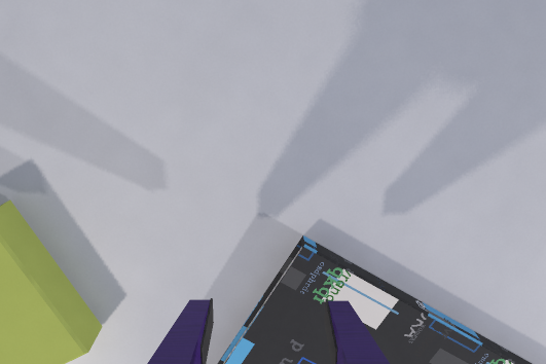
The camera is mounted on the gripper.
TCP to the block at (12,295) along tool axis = 1.2 cm
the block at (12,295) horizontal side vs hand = left
